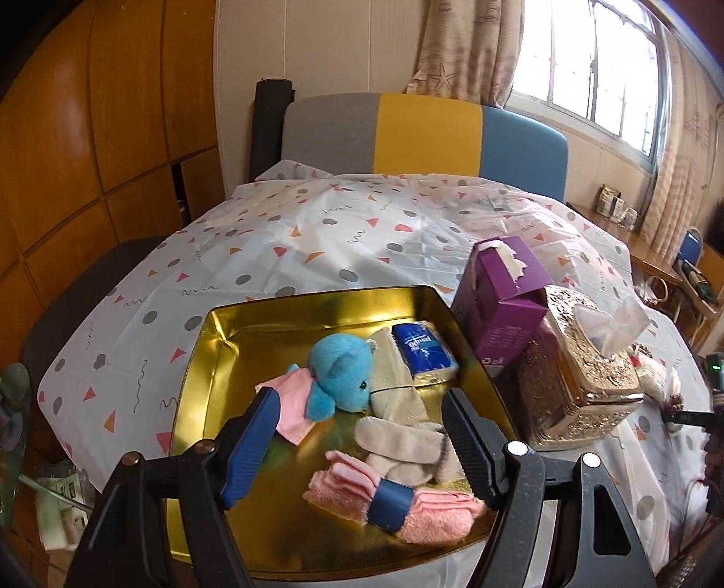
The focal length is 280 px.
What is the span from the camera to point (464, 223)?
681 mm

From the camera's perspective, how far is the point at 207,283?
0.42 m

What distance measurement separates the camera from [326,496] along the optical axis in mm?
166

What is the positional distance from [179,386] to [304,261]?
281 millimetres

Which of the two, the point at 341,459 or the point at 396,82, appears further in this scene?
the point at 396,82

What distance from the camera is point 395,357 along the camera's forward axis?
10.39 inches

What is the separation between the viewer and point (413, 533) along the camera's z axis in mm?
146

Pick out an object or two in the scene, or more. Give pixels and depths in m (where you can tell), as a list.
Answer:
- purple tissue box (497, 298): 0.218 m
- blue band (393, 502)
- ornate gold tissue box (579, 375): 0.178 m
- gold tray (235, 325): 0.325 m
- pink cloth (294, 407): 0.218 m
- blue plush toy (339, 375): 0.218 m

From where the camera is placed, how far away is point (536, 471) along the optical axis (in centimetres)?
5.8

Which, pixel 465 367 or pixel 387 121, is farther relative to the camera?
pixel 387 121

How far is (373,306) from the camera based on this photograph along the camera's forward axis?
34.2cm

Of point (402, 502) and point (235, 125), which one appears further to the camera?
point (235, 125)

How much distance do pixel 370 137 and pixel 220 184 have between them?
907 mm

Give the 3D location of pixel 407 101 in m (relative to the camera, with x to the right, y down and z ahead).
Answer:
(0.173, -0.775, 0.772)

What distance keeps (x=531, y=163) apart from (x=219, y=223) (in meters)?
1.06

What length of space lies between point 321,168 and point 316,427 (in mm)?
950

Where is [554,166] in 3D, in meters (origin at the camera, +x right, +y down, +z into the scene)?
(0.737, -0.565, 0.743)

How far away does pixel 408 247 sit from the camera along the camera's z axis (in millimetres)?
514
